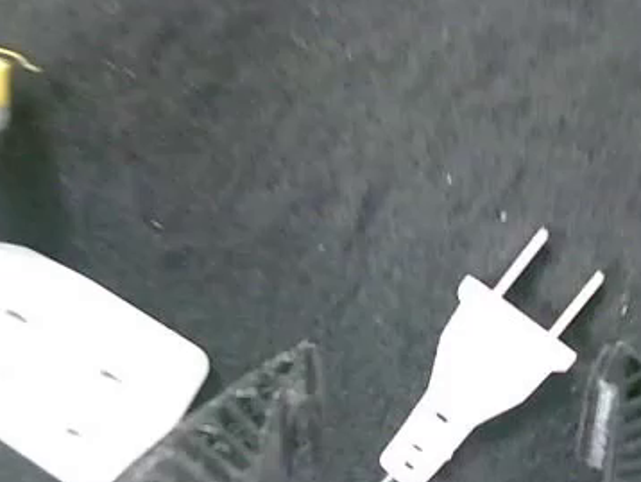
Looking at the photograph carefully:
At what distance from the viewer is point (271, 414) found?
0.111 m

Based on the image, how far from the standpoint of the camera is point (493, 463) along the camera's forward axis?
15.5 cm

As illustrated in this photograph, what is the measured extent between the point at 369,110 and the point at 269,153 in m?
0.022

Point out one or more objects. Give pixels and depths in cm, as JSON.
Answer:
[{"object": "white outlet socket", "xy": [56, 362], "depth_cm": 15.5}, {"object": "white two-prong plug", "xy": [493, 366], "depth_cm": 15.3}]

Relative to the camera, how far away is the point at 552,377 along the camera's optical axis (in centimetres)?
15.4

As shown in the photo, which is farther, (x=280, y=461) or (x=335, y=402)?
(x=335, y=402)

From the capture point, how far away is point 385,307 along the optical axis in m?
0.160

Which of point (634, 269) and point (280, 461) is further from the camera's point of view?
point (634, 269)

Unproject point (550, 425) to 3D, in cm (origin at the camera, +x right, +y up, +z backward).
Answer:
(4.4, -3.6, -15.4)

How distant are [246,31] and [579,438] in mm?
104

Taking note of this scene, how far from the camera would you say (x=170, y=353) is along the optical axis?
0.158 m

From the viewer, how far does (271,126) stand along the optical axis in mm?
165

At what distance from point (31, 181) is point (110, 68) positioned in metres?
0.029

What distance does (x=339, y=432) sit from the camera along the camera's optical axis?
16.1 centimetres

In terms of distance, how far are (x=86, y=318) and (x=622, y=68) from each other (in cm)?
11.2

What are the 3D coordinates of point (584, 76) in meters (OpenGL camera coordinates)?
(0.051, 0.032, -0.154)

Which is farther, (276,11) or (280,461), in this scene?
(276,11)

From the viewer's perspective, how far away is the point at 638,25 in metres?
0.153
